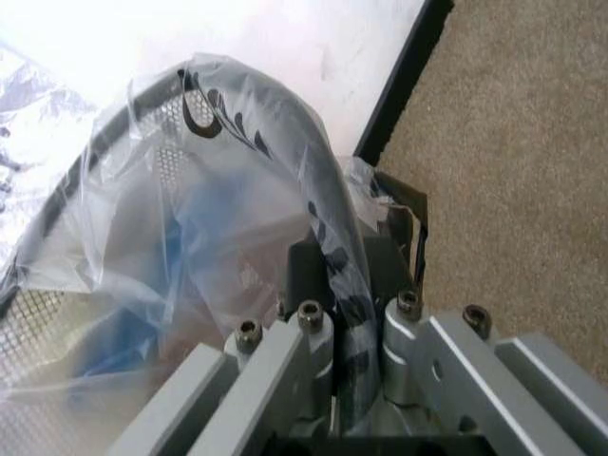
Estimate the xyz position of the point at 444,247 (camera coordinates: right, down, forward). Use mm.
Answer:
(189, 17, 407)

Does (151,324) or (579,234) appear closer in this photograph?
(151,324)

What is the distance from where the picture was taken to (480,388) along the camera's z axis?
0.209 ft

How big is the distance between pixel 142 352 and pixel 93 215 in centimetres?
6.5

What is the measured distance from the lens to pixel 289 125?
0.107 metres

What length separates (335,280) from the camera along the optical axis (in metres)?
0.098

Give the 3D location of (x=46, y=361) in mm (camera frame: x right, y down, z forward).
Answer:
(-148, 57, 177)

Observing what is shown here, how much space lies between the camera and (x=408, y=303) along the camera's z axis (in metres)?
0.089

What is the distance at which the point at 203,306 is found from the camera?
0.600 feet

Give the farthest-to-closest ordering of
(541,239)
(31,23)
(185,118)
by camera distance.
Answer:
(541,239), (31,23), (185,118)

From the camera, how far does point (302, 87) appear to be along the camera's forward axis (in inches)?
16.39

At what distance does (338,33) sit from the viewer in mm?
417

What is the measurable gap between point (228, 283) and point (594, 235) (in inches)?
13.92

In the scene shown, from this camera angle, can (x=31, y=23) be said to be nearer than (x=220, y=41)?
Yes

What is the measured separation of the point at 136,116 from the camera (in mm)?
159

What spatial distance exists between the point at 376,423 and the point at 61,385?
0.603 ft

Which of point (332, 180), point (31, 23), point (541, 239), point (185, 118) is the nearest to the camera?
point (332, 180)

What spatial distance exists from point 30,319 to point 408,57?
501 millimetres

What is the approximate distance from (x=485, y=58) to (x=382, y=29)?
5.74 inches

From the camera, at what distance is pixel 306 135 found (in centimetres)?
10.5

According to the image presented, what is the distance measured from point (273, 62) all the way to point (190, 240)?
26.5 cm

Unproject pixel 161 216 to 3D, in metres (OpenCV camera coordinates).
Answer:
(-0.080, -0.006, 0.177)

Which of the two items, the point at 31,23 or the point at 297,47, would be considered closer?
the point at 31,23
